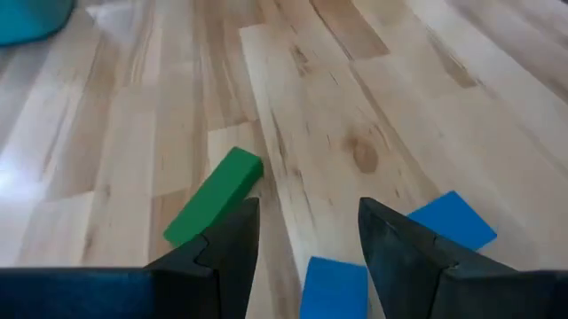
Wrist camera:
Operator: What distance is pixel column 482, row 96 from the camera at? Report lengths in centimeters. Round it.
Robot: approximately 22cm
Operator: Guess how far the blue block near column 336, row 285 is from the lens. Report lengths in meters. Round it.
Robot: approximately 0.14m
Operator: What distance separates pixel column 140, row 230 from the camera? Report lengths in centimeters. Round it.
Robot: approximately 19cm
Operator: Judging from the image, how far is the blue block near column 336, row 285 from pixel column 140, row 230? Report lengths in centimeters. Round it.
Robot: approximately 13cm
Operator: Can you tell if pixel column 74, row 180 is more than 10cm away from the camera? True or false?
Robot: true
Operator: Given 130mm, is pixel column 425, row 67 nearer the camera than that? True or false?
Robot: false
